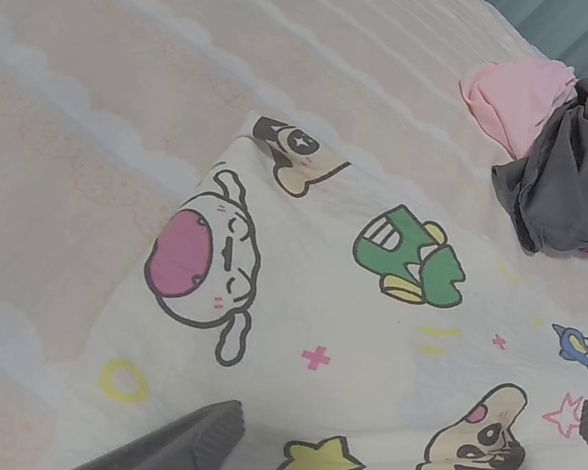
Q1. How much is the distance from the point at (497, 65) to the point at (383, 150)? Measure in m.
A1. Approximately 0.227 m

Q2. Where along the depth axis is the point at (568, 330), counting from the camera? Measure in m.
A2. Approximately 0.149 m

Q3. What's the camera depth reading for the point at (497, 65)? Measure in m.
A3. Approximately 0.311 m

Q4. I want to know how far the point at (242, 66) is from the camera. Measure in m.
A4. Approximately 0.189 m

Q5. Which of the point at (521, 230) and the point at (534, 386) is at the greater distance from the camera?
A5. The point at (521, 230)

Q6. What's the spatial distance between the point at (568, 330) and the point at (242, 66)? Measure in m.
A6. Approximately 0.224 m

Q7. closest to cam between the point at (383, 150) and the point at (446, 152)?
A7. The point at (383, 150)

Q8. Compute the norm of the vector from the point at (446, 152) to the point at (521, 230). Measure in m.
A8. Approximately 0.078 m

